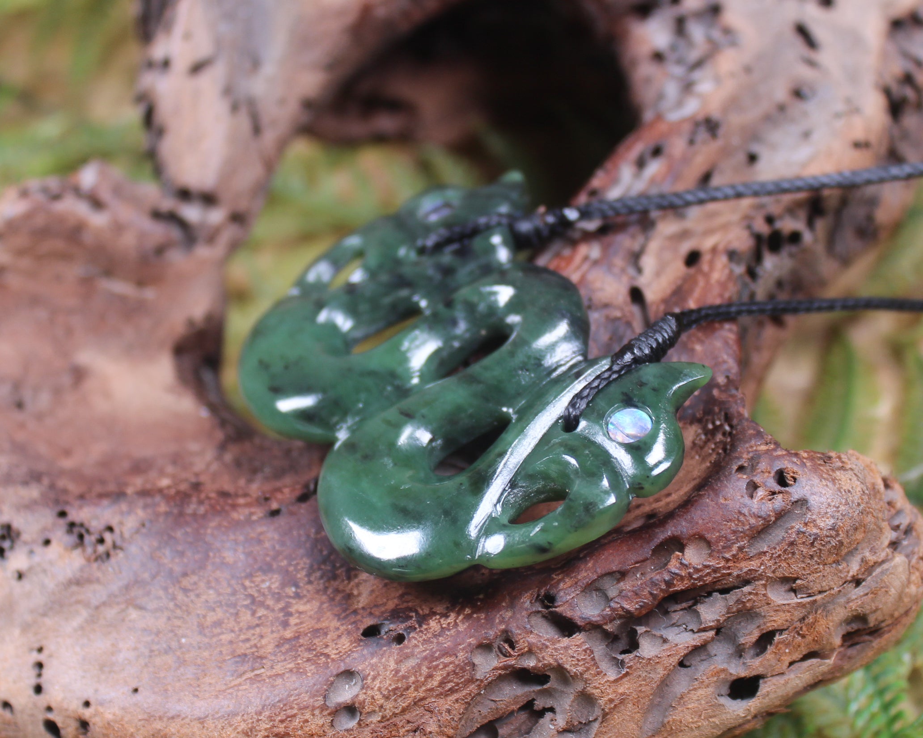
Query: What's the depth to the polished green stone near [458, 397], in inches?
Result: 5.1 in.
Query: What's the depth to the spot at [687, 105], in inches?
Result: 6.0 in.
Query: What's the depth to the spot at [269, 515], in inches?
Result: 5.4 in.
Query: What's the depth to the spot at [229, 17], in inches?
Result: 6.7 in.
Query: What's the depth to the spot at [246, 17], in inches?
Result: 6.7 in.
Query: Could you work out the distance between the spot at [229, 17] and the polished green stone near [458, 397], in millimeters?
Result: 74 mm.
